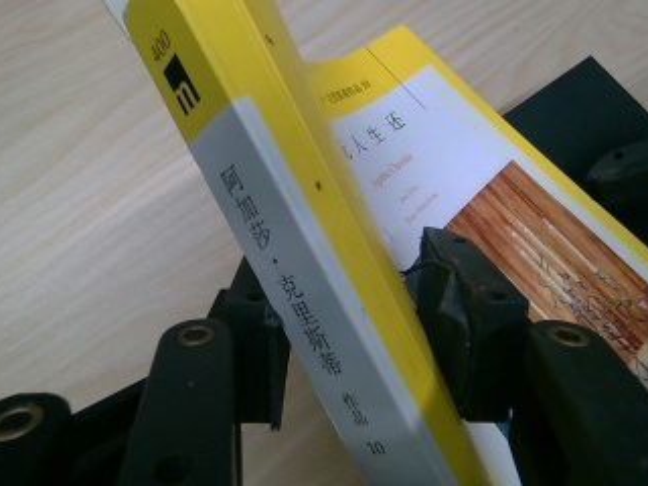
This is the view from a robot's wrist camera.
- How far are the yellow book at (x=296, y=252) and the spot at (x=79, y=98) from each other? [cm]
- 19.0 cm.
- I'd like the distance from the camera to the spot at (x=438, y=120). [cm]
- 15.5 cm.
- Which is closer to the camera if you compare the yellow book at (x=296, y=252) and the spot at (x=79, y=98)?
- The yellow book at (x=296, y=252).
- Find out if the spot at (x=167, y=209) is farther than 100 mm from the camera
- Yes.
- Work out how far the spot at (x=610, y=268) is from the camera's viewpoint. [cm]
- 14.8 cm.
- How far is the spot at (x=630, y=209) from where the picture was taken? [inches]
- 7.0 in.
